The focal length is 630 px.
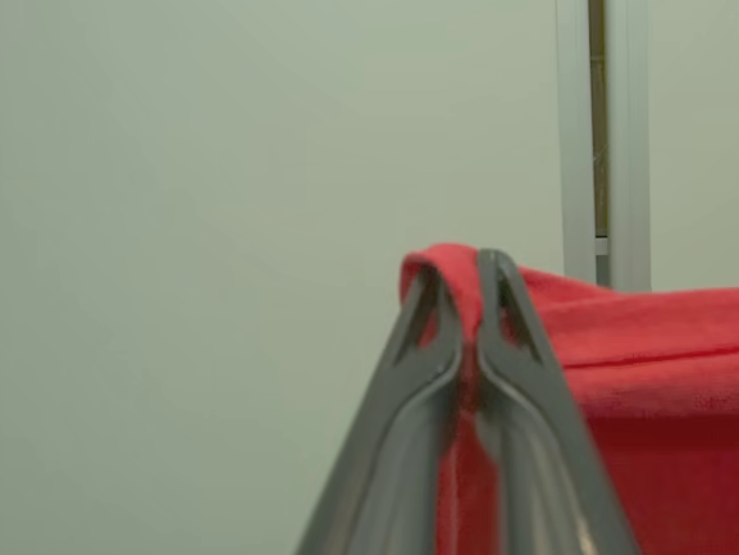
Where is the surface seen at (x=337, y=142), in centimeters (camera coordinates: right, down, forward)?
(-2.6, -11.8, 54.3)

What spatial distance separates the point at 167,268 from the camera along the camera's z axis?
1.820ft

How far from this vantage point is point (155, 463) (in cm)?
56.9

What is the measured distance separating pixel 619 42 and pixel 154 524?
1.945ft

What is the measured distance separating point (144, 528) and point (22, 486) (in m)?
0.108

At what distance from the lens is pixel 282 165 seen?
0.546m

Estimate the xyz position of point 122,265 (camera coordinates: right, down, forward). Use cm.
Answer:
(-20.6, -1.1, 55.5)

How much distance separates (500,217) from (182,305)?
28.5 centimetres

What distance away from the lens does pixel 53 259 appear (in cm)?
55.6

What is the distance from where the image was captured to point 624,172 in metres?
0.543

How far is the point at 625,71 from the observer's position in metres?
0.535

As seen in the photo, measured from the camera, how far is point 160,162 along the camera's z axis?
1.797ft

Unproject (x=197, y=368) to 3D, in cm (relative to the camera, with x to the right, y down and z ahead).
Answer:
(-14.4, 7.7, 56.1)

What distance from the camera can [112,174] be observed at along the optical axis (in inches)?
21.64

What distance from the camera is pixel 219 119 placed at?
1.785 ft

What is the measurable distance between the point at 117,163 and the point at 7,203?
9.7cm

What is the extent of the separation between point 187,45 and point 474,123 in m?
0.255

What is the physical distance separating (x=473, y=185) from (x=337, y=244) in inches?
5.13
